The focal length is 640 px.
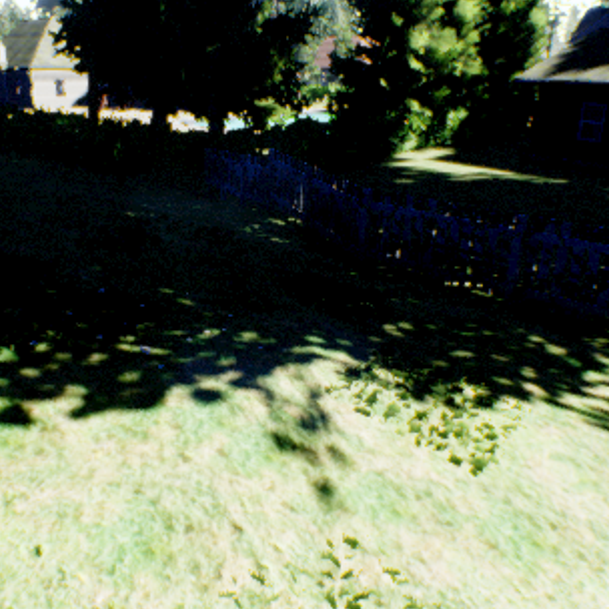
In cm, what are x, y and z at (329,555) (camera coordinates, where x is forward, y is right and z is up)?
(379, 13, -145)

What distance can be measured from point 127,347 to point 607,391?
4822 millimetres

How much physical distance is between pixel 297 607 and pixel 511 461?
244 cm

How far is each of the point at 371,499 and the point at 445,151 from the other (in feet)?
101

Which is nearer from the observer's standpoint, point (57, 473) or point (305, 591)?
point (305, 591)

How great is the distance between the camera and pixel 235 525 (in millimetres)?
3777

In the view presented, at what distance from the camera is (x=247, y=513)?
12.8ft

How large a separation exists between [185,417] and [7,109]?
1210 inches

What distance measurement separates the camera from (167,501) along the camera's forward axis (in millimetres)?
3858

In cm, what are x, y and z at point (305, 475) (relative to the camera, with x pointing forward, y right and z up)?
(444, -1, -117)

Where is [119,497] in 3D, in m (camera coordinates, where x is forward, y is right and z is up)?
(3.86, -1.14, -1.18)

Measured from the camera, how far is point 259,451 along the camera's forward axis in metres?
4.54

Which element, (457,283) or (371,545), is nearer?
(371,545)

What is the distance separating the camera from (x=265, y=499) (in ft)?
13.4

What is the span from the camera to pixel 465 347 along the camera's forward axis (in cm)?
734

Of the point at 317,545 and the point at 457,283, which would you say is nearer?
the point at 317,545

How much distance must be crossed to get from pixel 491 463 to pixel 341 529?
1.62 metres

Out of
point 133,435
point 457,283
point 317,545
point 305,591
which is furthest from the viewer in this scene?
point 457,283

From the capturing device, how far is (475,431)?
5.51 meters

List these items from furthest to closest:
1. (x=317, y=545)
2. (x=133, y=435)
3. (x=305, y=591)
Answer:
1. (x=133, y=435)
2. (x=317, y=545)
3. (x=305, y=591)

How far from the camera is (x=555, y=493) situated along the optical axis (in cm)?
486

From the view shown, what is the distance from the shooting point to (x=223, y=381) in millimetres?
5367

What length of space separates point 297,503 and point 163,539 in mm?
939
